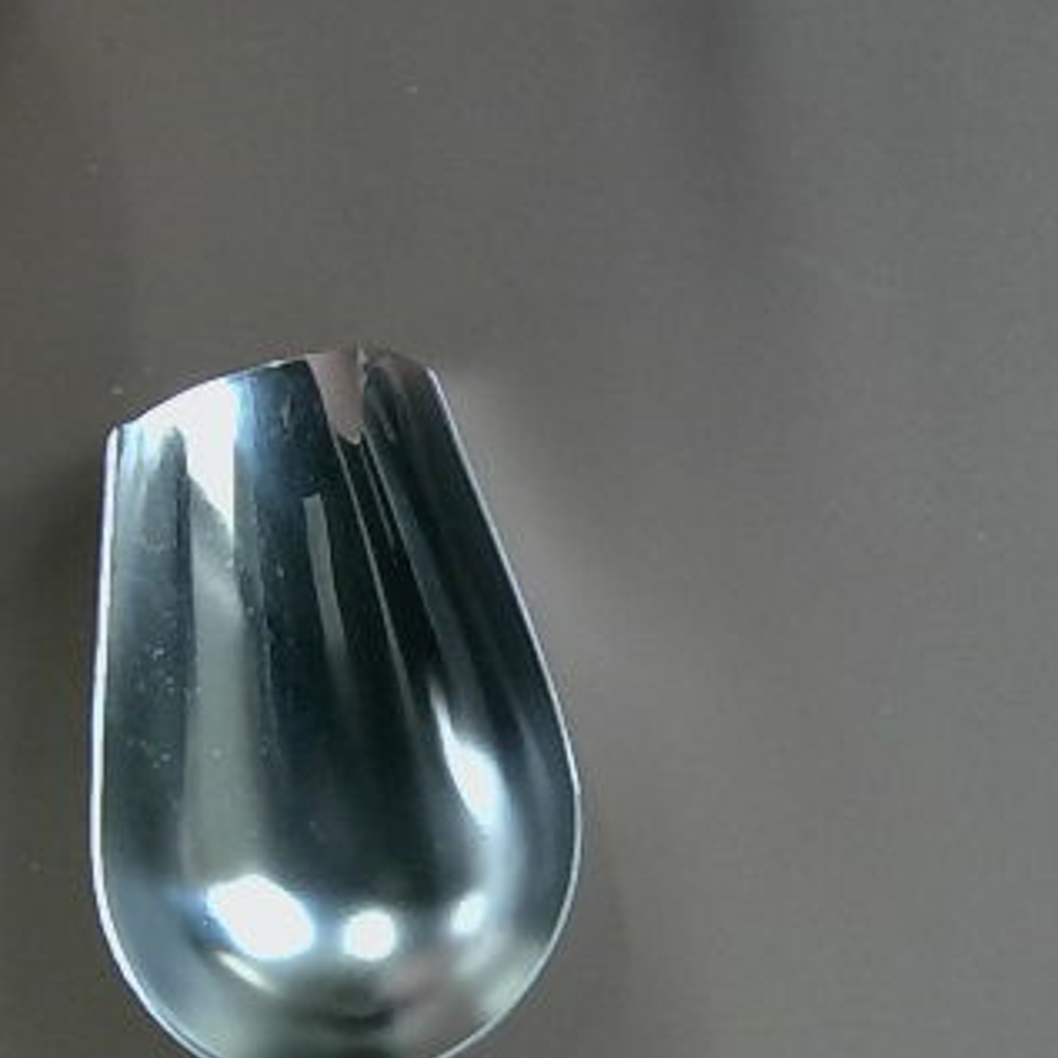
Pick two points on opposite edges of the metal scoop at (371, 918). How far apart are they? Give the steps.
Actual span: about 9.0 cm
Edges: (103, 912), (560, 923)
Span in pixels = sqrt((560 - 103)^2 + (923 - 912)^2) = 457 px
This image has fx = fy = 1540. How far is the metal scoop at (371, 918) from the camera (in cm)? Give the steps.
Distance from the camera = focal length * actual span / span in pixels = 1540 * 9.0 / 457 = 30.3 cm
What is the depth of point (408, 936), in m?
0.309
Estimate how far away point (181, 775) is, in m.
0.307
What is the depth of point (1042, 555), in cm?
31.0
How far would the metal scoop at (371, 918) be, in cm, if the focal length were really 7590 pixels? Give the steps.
Distance from the camera = focal length * actual span / span in pixels = 7590 * 9.0 / 457 = 149.5 cm
